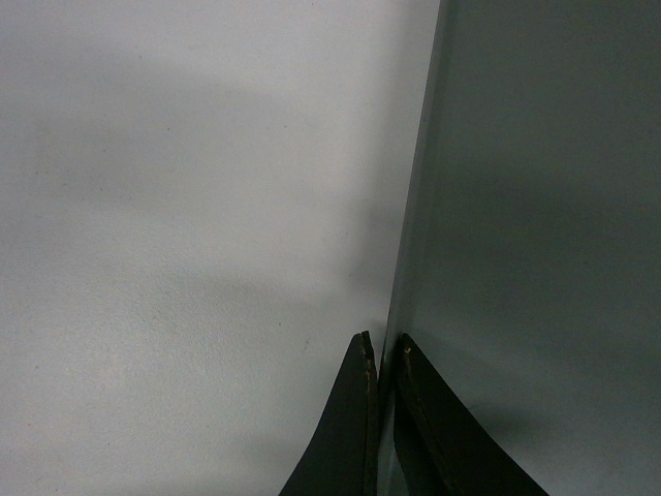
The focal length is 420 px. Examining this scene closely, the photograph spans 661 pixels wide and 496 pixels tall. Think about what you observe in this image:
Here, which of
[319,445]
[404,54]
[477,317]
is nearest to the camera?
[319,445]

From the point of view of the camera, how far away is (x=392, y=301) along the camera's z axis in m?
0.113

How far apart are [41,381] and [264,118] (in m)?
0.093

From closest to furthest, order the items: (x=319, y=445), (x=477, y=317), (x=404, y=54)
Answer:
(x=319, y=445)
(x=477, y=317)
(x=404, y=54)

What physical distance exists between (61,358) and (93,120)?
0.067 m

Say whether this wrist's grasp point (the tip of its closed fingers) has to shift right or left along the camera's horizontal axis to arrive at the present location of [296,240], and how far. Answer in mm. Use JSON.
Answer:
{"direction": "left", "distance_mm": 21}

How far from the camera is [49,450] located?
0.348 feet

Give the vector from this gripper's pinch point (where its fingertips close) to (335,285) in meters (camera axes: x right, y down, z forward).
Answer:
(-0.010, -0.015, 0.015)

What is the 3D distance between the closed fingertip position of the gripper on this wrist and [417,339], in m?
0.012

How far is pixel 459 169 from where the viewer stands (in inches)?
4.40

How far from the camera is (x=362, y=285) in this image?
4.57 inches

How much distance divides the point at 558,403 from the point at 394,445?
0.145ft

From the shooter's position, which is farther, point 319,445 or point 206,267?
point 206,267

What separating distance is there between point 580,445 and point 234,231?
0.105m

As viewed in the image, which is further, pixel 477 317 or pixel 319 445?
pixel 477 317

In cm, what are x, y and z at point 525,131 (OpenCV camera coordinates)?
(5.0, -3.5, 11.4)

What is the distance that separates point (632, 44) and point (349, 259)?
10.4 cm

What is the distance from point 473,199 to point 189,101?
85 millimetres

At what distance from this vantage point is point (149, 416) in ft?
0.357

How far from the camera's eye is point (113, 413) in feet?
0.356

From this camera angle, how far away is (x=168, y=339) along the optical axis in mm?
111

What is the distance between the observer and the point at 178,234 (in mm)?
115

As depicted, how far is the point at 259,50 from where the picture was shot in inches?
4.92

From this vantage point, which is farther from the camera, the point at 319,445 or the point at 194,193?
the point at 194,193

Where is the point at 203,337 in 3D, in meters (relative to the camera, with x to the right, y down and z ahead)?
(-0.037, 0.021, 0.112)

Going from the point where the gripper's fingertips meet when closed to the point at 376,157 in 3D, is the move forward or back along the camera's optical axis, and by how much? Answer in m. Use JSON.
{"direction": "forward", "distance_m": 0.023}

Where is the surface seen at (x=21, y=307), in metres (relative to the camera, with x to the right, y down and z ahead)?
(-0.085, 0.013, 0.111)
